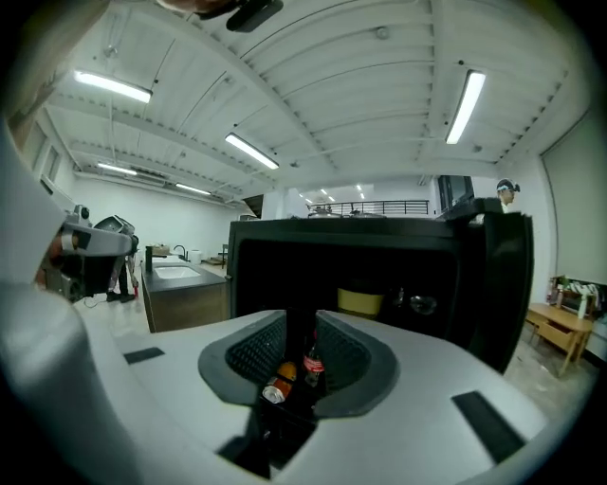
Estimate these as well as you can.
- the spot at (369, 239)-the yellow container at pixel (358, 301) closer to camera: The spot at (369, 239).
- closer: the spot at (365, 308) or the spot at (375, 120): The spot at (365, 308).
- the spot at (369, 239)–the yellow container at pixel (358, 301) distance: 19 cm.
